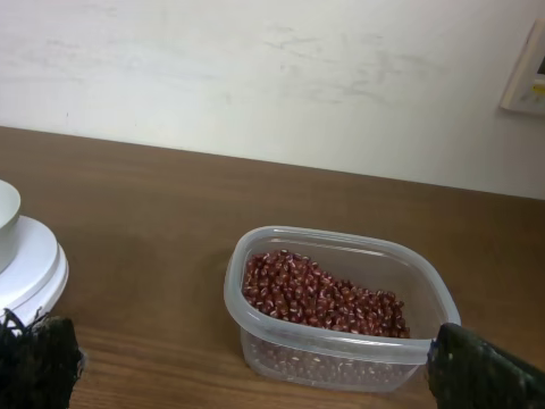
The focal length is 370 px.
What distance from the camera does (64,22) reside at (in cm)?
52.9

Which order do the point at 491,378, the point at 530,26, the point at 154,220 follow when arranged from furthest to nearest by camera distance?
the point at 530,26 > the point at 154,220 > the point at 491,378

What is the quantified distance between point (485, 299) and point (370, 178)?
0.899 ft

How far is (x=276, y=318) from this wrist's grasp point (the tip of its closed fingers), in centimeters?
13.8

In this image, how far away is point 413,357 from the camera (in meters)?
0.23

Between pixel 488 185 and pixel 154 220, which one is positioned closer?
pixel 154 220

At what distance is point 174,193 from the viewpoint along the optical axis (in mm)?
488

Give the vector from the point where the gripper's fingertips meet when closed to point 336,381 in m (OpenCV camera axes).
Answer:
(0.049, 0.092, 0.169)

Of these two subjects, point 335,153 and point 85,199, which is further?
point 335,153

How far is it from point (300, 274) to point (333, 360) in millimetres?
67

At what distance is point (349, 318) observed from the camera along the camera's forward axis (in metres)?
0.27

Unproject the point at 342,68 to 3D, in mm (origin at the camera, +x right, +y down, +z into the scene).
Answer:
(103, -202, 550)

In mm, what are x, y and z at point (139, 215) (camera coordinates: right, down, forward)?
(-159, 13, 434)

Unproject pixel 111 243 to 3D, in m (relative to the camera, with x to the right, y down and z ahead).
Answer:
(-0.169, 0.041, 0.381)

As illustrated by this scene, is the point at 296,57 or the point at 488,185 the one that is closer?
the point at 296,57

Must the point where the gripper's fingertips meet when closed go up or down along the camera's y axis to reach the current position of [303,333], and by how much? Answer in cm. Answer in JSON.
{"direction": "down", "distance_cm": 4.3}

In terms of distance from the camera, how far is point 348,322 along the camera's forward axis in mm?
265

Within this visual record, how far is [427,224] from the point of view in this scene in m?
0.51

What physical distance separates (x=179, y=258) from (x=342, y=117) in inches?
13.77

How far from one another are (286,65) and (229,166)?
0.18m

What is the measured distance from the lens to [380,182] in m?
0.61

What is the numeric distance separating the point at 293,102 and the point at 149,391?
0.45 metres

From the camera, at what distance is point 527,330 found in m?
0.36

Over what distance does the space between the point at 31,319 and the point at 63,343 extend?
224 mm

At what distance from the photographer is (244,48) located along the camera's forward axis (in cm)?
54.0

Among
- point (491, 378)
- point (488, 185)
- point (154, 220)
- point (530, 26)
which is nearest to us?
point (491, 378)

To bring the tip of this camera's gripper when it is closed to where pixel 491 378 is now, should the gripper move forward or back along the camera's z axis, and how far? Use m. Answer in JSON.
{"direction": "back", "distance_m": 0.021}
